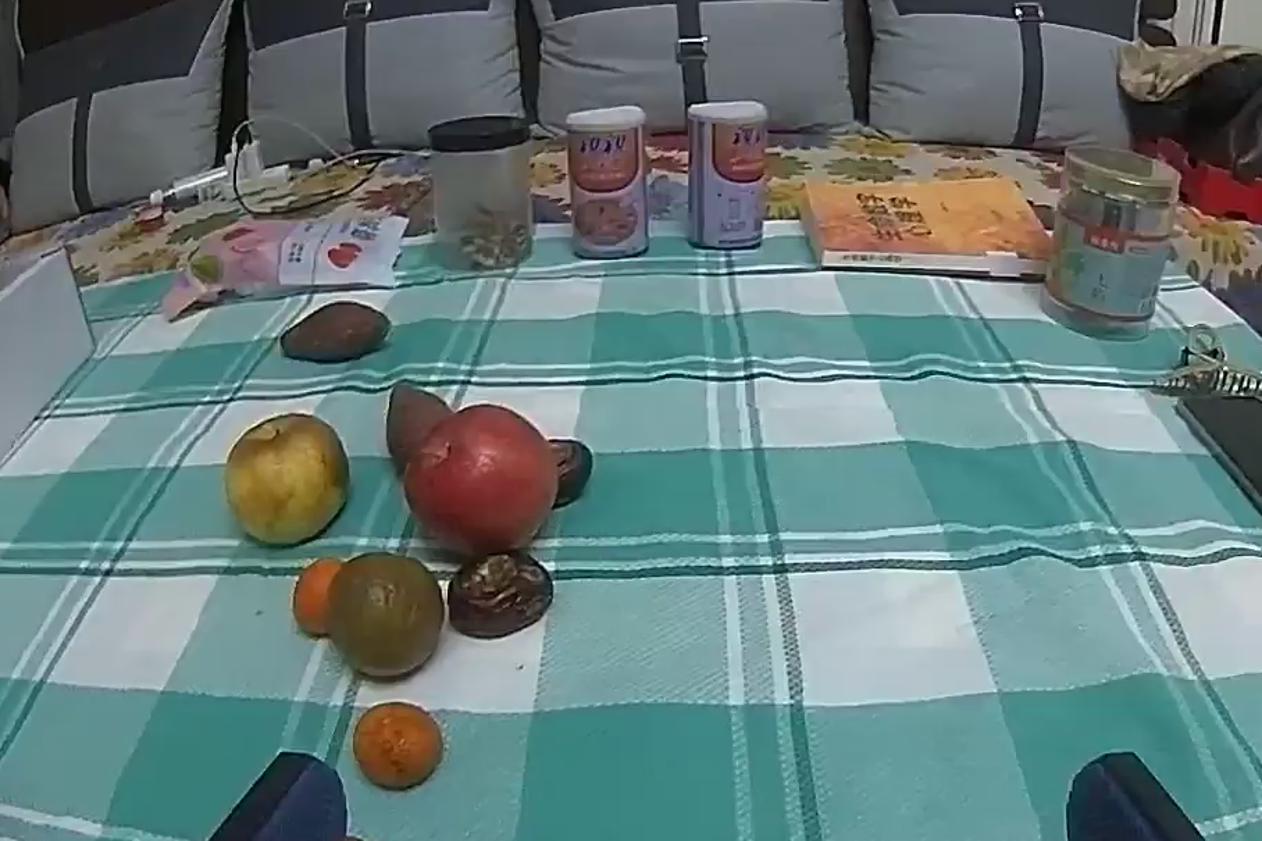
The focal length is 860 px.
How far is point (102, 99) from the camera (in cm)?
122.3
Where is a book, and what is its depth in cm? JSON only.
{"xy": [954, 224], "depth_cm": 67.9}
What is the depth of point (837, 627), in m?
0.349
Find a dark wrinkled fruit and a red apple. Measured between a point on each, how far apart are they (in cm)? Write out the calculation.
Dark wrinkled fruit: at (343, 331), depth ≈ 53.5 cm
Red apple: at (482, 469), depth ≈ 35.0 cm
Offset across the image ≈ 18.3 cm
Depth offset = 53.5 - 35.0 = 18.5 cm
Straight-line distance = sqrt(offset across the image^2 + depth offset^2) = sqrt(18.3^2 + 18.5^2) = 26.0 cm
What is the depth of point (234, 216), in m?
1.141
